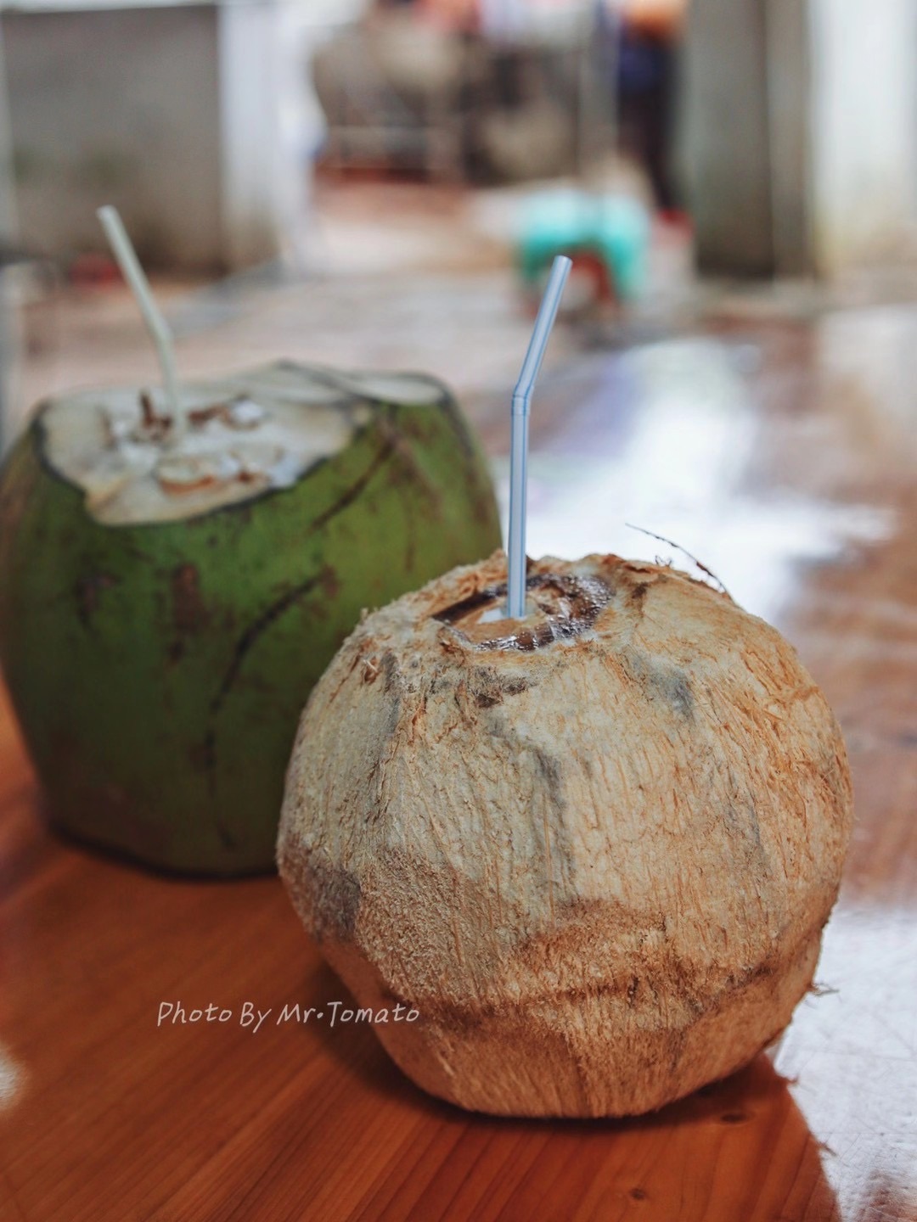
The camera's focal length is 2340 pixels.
1. need width of the brown coconut at [567, 836]
around 13.3 cm
2. Give me a length estimate for the hole cut in coconut top at [213, 439].
around 11.6 cm
3. I want to know how far the hole cut in coconut top at [213, 439] is from the camera.
around 67.3 cm
4. How much does the coconut drinking hole at [542, 617] measure along its longest side?
around 4.3 cm
